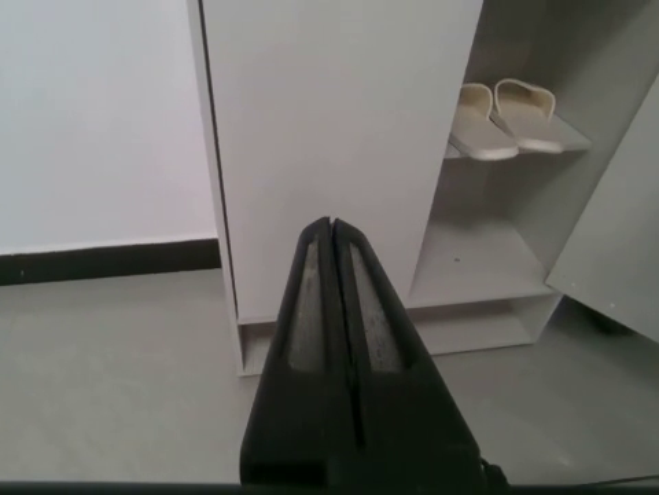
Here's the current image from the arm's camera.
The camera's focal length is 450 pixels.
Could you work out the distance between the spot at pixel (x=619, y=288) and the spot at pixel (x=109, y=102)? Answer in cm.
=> 73.5 cm
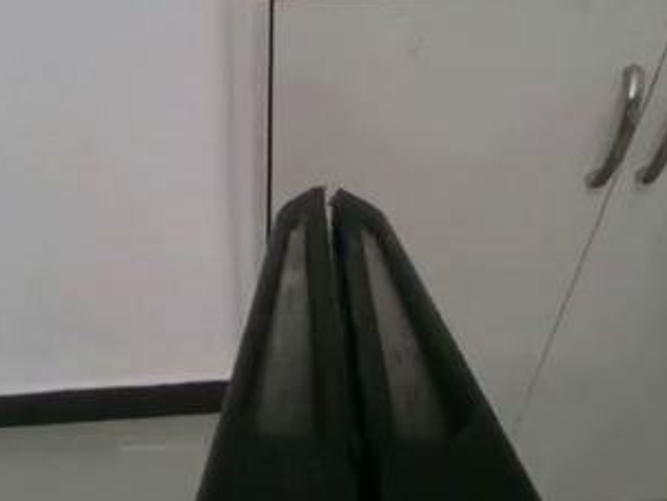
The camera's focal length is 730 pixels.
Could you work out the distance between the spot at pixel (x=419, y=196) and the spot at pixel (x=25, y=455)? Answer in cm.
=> 71.5 cm
